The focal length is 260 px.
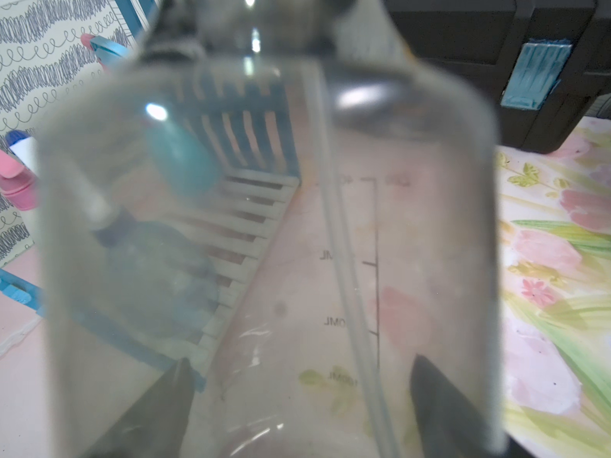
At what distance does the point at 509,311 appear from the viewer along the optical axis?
0.879 ft

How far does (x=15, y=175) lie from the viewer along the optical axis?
0.194 meters

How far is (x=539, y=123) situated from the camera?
1.192ft

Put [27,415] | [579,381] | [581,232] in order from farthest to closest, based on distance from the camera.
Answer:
[581,232] → [27,415] → [579,381]

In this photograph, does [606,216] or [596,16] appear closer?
[596,16]

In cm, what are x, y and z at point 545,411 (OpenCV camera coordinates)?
(19.6, 14.0, 21.9)

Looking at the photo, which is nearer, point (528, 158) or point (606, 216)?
point (606, 216)

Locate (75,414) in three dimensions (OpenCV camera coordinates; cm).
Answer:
(-24.5, 18.5, 27.7)

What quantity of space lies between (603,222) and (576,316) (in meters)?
0.138

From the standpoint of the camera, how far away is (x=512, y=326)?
259mm

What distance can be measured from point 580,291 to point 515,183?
0.507 ft

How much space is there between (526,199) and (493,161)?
0.257 ft

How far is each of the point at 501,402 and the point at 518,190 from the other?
0.262 m

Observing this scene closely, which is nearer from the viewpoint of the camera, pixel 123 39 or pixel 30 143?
pixel 30 143

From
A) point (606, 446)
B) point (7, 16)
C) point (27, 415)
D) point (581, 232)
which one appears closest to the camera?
point (606, 446)

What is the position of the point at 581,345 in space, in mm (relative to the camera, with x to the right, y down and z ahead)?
(251, 99, 243)

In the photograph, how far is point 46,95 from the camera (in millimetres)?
394

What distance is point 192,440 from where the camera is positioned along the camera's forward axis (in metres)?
0.061

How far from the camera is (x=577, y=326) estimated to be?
25.2cm

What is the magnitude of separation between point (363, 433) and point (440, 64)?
1.460 feet

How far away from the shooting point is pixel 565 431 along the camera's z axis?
21.0 cm

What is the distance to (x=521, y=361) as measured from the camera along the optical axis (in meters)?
0.241

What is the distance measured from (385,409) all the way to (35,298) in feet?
0.652
